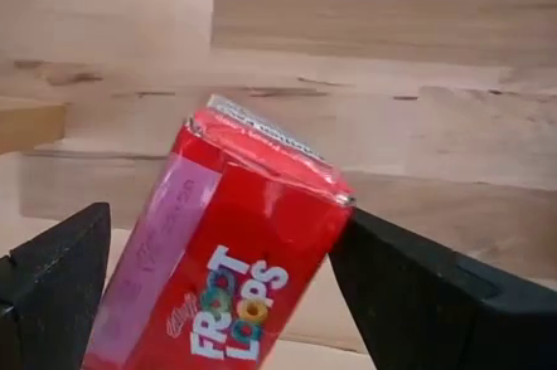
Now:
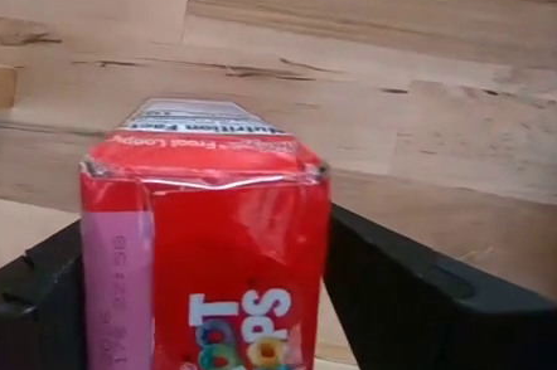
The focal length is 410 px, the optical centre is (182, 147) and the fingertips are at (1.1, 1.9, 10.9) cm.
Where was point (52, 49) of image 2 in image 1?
[95, 86]
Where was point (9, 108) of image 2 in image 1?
[61, 140]
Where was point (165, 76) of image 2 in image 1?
[195, 101]
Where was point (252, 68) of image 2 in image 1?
[273, 88]
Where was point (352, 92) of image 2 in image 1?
[366, 102]
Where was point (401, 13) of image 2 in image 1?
[406, 28]
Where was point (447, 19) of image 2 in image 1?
[449, 30]
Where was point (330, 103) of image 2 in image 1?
[347, 114]
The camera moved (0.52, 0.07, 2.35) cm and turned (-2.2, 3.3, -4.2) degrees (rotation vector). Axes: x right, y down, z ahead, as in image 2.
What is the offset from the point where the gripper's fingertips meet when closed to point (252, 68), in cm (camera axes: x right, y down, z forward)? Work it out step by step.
Match in image 1: (273, 88)
Lens distortion: small
Without the rotation = (273, 88) rotated by (2.2, -3.3, 4.2) degrees = (254, 79)
Parallax in y = 79 - 68 = 11 px
Pixels from centre = 79 - 147 = -68 px
Depth = (focal length × move down - pixels from centre × move ahead) / parallax = (410 × 0.07 - (-68) × 2.35) / 11 = (28.7 - (-159.8)) / 11 = 188.5 / 11 = 17.1 cm
Right of the camera = (x - centre x) × depth / focal length = (252 - 182) × 17.1 / 410 = 2.9 cm
Down from the camera = (y - centre y) × depth / focal length = (68 - 147) × 17.1 / 410 = -3.3 cm
From the fingertips = (right, down, depth) - fingertips = (2.9, -3.3, 17.1) - (1.1, 1.9, 10.9) = (1.8, -5.2, 6.2) cm
Between the fingers? no
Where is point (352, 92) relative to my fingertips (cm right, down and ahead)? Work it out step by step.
Match in image 1: (366, 102)
Lens distortion: small, but the shift is too small to rely on once the turn is undone
Estimated depth ≈ 17.9 cm
Right of the camera = (x - centre x) × depth / focal length = (352 - 182) × 17.9 / 410 = 7.4 cm
Down from the camera = (y - centre y) × depth / focal length = (92 - 147) × 17.9 / 410 = -2.4 cm
From the fingertips = (right, down, depth) - fingertips = (7.4, -2.4, 17.9) - (1.1, 1.9, 10.9) = (6.3, -4.3, 7.0) cm
Between the fingers? no
